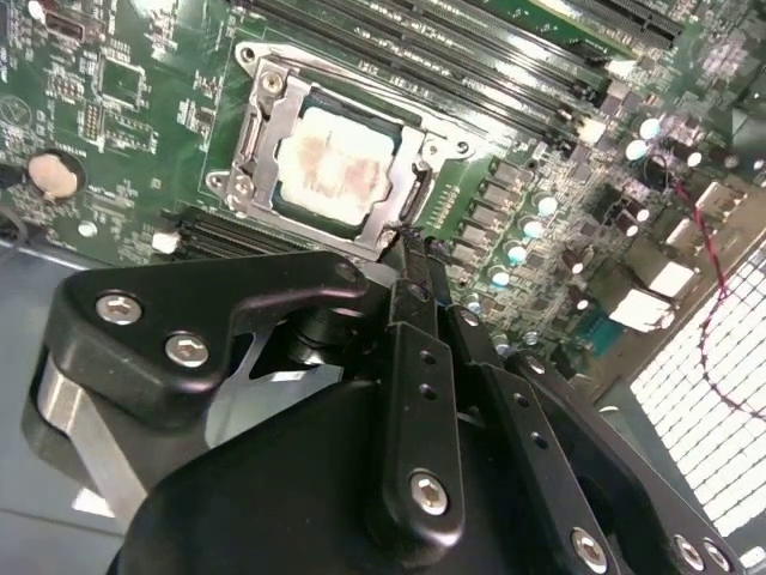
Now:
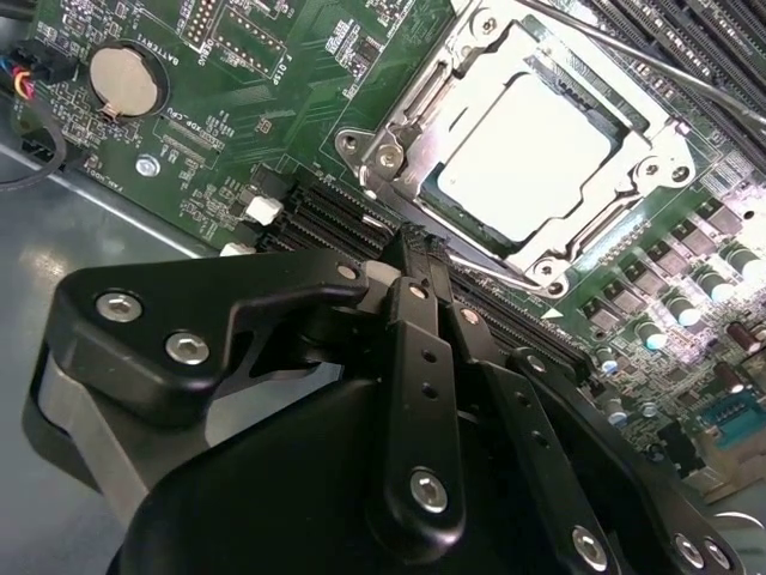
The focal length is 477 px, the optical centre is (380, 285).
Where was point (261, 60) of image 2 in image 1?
[139, 140]
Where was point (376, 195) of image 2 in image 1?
[246, 214]
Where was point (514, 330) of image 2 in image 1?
hidden
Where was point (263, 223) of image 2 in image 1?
[168, 252]
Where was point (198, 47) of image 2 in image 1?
[95, 141]
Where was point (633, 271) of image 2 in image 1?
[462, 227]
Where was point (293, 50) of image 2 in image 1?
[157, 128]
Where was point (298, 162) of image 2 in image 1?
[187, 203]
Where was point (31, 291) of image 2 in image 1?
[34, 336]
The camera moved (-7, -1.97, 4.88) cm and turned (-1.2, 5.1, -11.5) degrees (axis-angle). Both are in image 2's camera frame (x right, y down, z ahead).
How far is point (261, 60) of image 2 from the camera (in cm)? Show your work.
In image 1: (139, 140)
Lens distortion: small
Without the rotation = (139, 140) rotated by (1.2, -5.1, 11.5) degrees = (119, 70)
Disparity in x = 119 - 261 = -142 px
Pixels from centre = 119 - 380 = -261 px
Depth = (focal length · move right - pixels from centre · move ahead) / disparity = (477 · (-7) - (-261) · 4.88) / (-142) = (-3339 - (-1273.68)) / (-142) = -2065.32 / (-142) = 14.5 cm
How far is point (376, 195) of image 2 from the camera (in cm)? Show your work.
In image 1: (246, 214)
Lens distortion: small
Without the rotation = (246, 214) rotated by (1.2, -5.1, 11.5) degrees = (217, 171)
Disparity in x = 217 - 376 = -159 px
Pixels from centre = 217 - 380 = -163 px
Depth = (focal length · move right - pixels from centre · move ahead) / disparity = (477 · (-7) - (-163) · 4.88) / (-159) = (-3339 - (-795.44)) / (-159) = -2543.56 / (-159) = 16.0 cm
